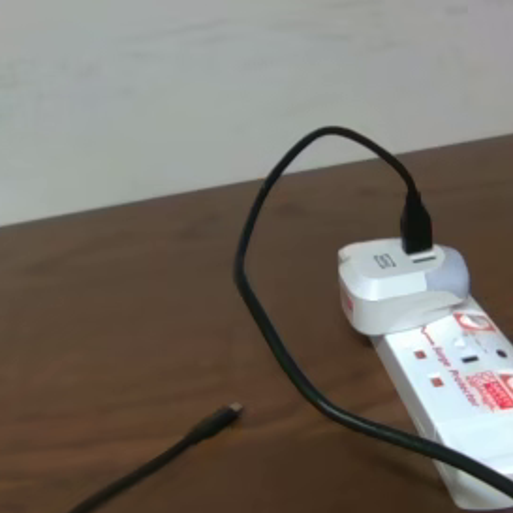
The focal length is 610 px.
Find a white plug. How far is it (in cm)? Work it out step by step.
Position in the image: (401, 290)
Opposite edges: (343, 293), (467, 274)
Apparent size = sqrt((467 - 343)^2 + (293 - 274)^2) = 125 px
Physical size ≈ 6.9 cm
Depth = focal length * physical size / apparent size = 610 * 6.9 / 125 = 33.7 cm
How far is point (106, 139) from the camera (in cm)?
58.0
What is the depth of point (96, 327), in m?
0.441
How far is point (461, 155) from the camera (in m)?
0.594
